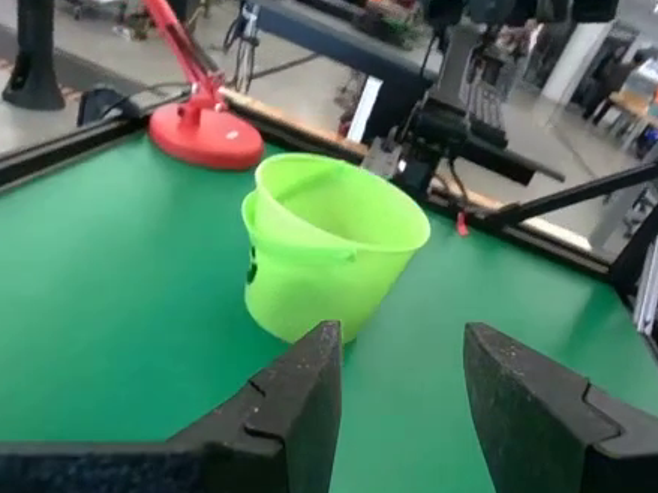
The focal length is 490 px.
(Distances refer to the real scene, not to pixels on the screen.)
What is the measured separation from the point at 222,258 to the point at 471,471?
0.284 metres

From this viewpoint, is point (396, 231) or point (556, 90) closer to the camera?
point (396, 231)

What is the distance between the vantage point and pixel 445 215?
755 mm

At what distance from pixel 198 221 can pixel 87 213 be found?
0.101 meters

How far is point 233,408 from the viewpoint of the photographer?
0.067 metres

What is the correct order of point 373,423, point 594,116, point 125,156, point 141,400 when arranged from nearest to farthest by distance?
point 141,400
point 373,423
point 125,156
point 594,116

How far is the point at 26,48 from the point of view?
8.733 ft

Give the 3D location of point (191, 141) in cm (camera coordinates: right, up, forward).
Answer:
(-16.9, 12.9, 61.4)

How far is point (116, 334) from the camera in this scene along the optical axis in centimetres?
35.4

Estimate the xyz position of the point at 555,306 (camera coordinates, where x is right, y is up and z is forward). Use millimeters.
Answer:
(296, -78, 613)

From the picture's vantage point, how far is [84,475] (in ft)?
0.120

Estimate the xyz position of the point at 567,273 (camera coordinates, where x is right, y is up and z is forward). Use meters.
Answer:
(0.366, -0.041, 0.719)

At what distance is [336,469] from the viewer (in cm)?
31.7

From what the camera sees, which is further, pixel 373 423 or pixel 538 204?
pixel 538 204

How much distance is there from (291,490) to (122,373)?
0.305 meters

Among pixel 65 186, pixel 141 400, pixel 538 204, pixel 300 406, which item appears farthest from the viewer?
pixel 538 204

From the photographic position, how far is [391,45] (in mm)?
1115

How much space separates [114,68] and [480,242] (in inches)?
135.32

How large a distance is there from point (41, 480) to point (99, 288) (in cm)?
38.5

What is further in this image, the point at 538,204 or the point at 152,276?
the point at 538,204

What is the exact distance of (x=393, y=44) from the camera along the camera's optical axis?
1.140m

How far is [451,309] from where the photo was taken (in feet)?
1.719
